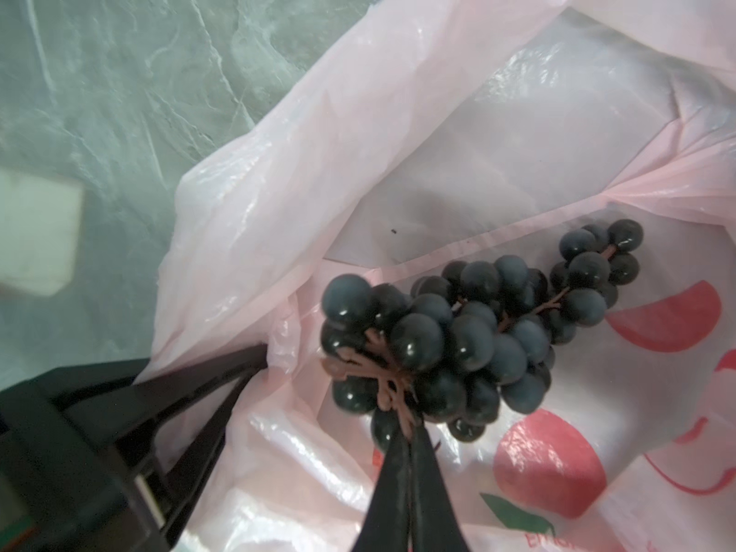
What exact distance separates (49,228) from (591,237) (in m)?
0.368

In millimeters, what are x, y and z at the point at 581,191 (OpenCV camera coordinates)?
(137, -51, 181)

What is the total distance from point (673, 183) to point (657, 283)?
6.1 centimetres

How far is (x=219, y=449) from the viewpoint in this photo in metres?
0.135

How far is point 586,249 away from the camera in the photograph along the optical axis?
14.1cm

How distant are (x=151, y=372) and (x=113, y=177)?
0.201 m

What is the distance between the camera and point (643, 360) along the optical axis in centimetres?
16.1

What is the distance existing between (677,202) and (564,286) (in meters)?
0.109

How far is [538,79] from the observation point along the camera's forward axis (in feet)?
0.653

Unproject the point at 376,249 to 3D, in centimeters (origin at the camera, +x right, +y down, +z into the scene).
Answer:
(0.8, -1.7, 20.5)

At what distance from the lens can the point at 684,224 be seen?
165 millimetres

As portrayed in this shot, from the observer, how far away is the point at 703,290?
6.22 inches

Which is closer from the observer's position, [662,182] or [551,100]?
[662,182]

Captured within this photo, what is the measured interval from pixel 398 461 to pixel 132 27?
37.1 cm

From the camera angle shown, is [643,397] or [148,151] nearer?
[643,397]

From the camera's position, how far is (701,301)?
0.516 ft

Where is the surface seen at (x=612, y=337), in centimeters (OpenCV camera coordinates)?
(14.4, 3.4, 16.6)

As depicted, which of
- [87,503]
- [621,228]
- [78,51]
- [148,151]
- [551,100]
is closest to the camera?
[87,503]

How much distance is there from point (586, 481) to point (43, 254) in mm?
387

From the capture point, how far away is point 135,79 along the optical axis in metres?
0.269

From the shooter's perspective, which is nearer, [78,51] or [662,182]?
[662,182]

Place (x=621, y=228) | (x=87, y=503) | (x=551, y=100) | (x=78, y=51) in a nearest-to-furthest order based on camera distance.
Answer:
(x=87, y=503)
(x=621, y=228)
(x=551, y=100)
(x=78, y=51)

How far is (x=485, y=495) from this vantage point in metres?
0.170
